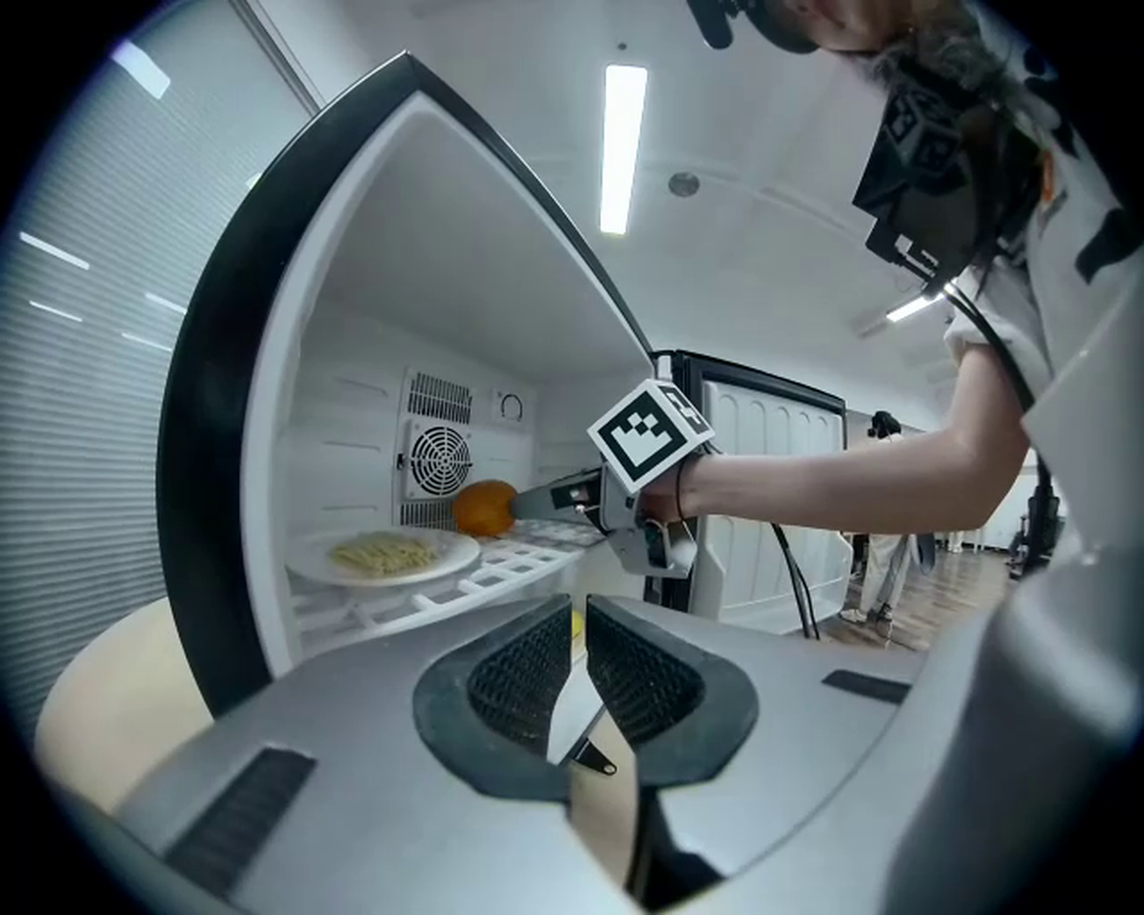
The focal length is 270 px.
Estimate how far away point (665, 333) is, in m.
2.282
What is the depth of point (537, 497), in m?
0.254
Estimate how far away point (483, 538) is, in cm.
27.1
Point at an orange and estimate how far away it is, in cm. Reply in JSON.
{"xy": [481, 512], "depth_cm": 26.5}
